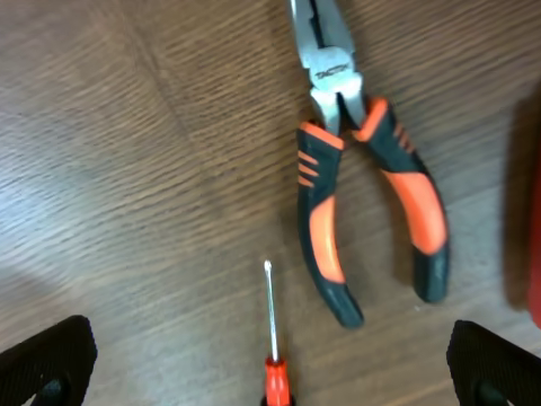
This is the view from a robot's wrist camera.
**What vertical correction in the tool frame aligns the tool tip with the red-handled screwdriver at column 272, row 340? Use m. Round it.**
0.06 metres down

**How far is the red-handled screwdriver at column 272, row 340 beyond where the jaws currently end, along the gripper axis? Use m. Round it.**
0.06 metres

